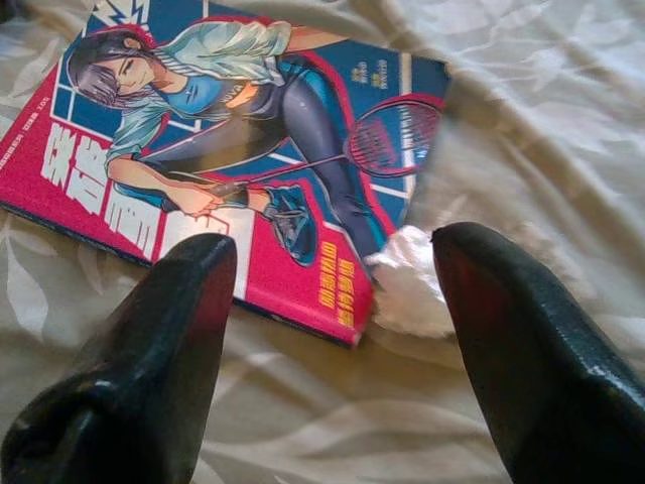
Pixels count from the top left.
1. What's the range from the camera to the small crumpled white scrap @ column 411, row 293? A rough figure will do.
Relative to the camera, the small crumpled white scrap @ column 411, row 293 sits at a depth of 159 mm.
2. For this image, is the camera closer to the point at column 520, row 63 or not, when compared with the point at column 75, row 290? Yes or no?
no
3. what depth is the point at column 217, row 440 at
A rough figure will do.
The estimated depth of the point at column 217, row 440 from the camera is 170 mm.
4. Between the point at column 398, row 261 and the small crumpled white scrap @ column 411, row 293, how far is it? A rough figure will do.
In the real scene, the small crumpled white scrap @ column 411, row 293 and the point at column 398, row 261 are separated by 14 mm, point to point.
5. Which is further off, the point at column 131, row 51 or the point at column 398, row 261?
In terms of distance to the camera, between the point at column 131, row 51 and the point at column 398, row 261 the larger belongs to the point at column 131, row 51.
